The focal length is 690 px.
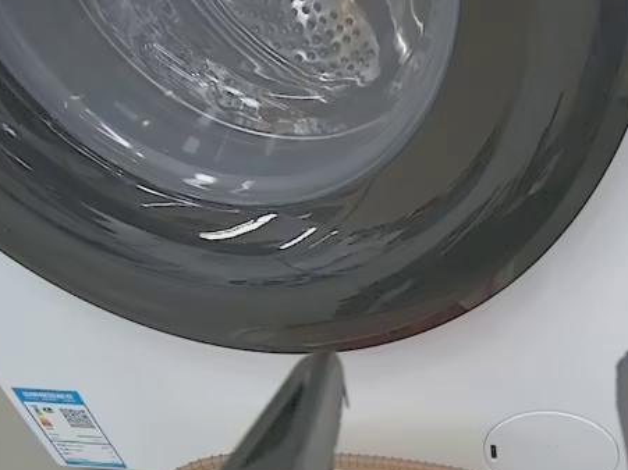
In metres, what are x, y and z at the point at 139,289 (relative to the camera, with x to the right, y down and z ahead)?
(-0.116, 0.039, 0.509)

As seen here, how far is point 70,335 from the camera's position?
0.614 metres

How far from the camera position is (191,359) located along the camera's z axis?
587 mm

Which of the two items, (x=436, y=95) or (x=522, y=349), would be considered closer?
(x=436, y=95)

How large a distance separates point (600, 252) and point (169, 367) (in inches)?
14.46

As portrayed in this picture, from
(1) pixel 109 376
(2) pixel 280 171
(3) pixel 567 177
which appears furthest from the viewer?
(1) pixel 109 376

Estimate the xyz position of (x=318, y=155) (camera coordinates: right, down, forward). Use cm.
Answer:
(0.4, -4.9, 43.7)

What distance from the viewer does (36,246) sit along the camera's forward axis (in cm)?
51.5

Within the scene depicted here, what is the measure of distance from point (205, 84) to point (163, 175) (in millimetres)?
65

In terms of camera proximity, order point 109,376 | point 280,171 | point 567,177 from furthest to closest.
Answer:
point 109,376, point 280,171, point 567,177

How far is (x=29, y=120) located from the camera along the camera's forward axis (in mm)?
482

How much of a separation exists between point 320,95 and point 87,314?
278 millimetres

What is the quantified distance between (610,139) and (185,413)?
0.457 meters

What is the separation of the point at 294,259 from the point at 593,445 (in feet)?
0.949

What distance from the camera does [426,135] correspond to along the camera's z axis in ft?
1.240

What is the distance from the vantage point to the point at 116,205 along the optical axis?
48.6 centimetres

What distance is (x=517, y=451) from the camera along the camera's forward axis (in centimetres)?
54.9

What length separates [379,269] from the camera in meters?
0.431

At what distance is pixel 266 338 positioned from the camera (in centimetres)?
49.6

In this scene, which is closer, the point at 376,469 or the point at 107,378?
the point at 376,469

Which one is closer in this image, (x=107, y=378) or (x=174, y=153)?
(x=174, y=153)

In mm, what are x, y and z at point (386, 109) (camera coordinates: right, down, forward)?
(43, -73, 407)

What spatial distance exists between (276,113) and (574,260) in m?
0.213
